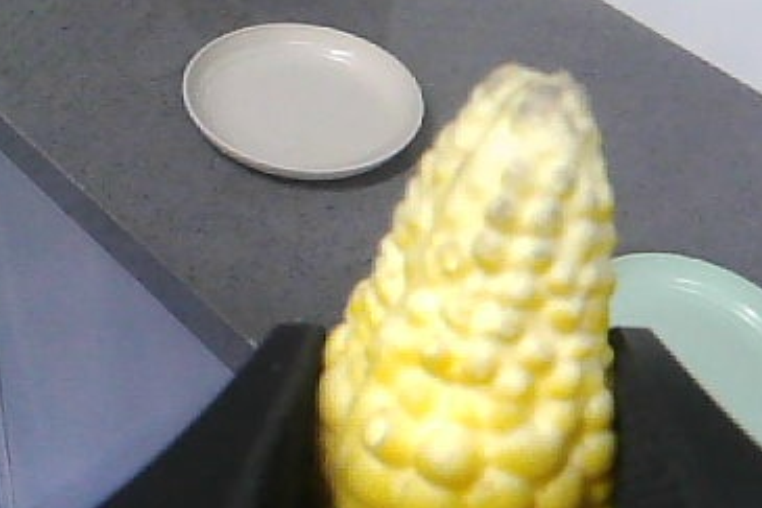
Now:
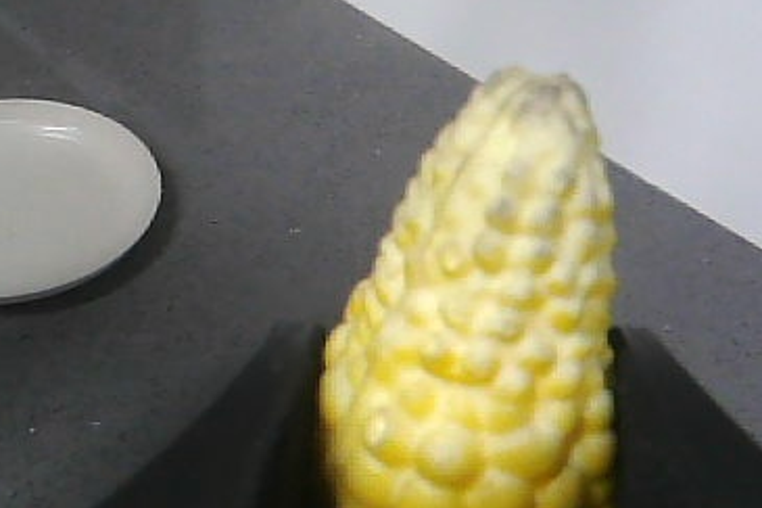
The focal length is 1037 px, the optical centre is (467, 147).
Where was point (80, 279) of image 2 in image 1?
[372, 164]
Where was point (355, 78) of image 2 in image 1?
[557, 27]
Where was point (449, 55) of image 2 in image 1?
[636, 12]
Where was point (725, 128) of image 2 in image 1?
out of view
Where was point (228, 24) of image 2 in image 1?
out of view
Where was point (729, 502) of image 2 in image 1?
on the gripper
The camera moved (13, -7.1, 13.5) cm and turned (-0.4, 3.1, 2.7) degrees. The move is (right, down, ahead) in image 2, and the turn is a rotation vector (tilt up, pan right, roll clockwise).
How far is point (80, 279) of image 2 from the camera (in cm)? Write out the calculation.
In image 1: (372, 164)
Lens distortion: small
Without the rotation = (372, 164) rotated by (0.4, -3.1, -2.7) degrees = (316, 163)
Disparity in x = 316 - 80 = 236 px
Pixels from centre = 316 - 467 = -151 px
Depth = (focal length * move right - pixels from centre * move ahead) / disparity = (1037 * 13 - (-151) * 13.5) / 236 = (13481 - (-2038.5)) / 236 = 15519.5 / 236 = 65.8 cm
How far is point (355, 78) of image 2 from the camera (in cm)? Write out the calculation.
In image 1: (557, 27)
Lens distortion: small
Without the rotation = (557, 27) rotated by (0.4, -3.1, -2.7) degrees = (495, 17)
Disparity in x = 495 - 355 = 140 px
Pixels from centre = 495 - 467 = 28 px
Depth = (focal length * move right - pixels from centre * move ahead) / disparity = (1037 * 13 - 28 * 13.5) / 140 = (13481 - 378) / 140 = 13103 / 140 = 93.6 cm
